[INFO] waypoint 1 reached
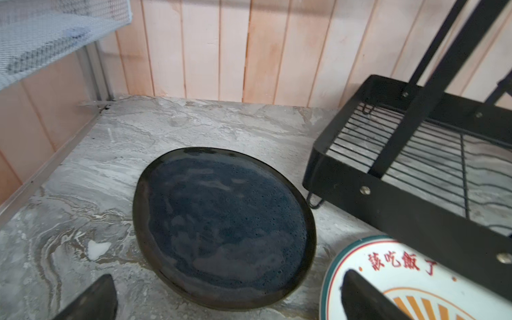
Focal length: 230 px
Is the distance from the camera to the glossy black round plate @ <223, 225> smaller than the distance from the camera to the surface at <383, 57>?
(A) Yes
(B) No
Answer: A
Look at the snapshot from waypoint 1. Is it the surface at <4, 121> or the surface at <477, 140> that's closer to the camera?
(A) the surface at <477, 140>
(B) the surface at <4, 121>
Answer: B
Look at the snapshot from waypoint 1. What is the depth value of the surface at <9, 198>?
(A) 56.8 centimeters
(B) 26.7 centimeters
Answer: B
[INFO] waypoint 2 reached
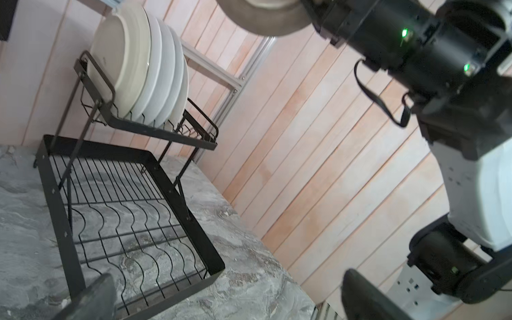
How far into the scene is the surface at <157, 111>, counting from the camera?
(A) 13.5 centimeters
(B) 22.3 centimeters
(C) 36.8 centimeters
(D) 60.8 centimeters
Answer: C
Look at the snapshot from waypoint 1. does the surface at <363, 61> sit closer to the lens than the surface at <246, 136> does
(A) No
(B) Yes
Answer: A
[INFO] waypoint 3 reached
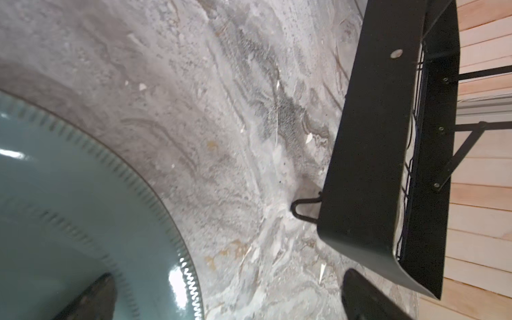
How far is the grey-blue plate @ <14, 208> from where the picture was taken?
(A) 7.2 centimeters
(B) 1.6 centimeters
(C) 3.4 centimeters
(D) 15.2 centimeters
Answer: A
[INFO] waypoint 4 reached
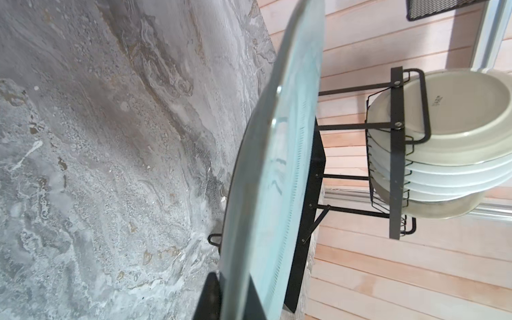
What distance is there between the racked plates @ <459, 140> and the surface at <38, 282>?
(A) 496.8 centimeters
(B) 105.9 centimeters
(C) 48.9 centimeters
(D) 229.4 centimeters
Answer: C
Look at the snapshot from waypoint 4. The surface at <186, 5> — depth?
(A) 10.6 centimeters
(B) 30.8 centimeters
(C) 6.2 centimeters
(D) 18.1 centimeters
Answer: B
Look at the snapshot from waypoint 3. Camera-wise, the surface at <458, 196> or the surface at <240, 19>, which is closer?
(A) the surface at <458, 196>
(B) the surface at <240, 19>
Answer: B
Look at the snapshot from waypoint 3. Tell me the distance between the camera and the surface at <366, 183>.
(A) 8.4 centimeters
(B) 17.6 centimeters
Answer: B
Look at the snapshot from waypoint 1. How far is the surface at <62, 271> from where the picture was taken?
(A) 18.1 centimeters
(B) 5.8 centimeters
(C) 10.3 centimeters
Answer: A
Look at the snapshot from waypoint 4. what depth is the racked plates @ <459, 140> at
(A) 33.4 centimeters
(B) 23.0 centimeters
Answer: A
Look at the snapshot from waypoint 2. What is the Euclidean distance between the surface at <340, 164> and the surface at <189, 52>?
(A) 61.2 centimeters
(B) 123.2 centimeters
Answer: A
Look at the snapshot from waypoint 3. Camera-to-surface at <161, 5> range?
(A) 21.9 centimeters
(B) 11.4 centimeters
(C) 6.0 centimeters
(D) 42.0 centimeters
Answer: B
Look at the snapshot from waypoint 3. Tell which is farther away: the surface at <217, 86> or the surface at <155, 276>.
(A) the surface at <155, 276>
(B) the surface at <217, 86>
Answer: B
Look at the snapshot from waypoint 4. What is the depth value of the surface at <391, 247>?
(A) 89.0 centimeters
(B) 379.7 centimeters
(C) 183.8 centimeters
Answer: A
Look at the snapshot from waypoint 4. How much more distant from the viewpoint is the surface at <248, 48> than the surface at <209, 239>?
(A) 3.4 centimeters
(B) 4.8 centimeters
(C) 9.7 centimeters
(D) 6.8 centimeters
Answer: C
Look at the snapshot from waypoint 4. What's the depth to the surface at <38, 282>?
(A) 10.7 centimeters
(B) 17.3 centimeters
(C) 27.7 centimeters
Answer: B
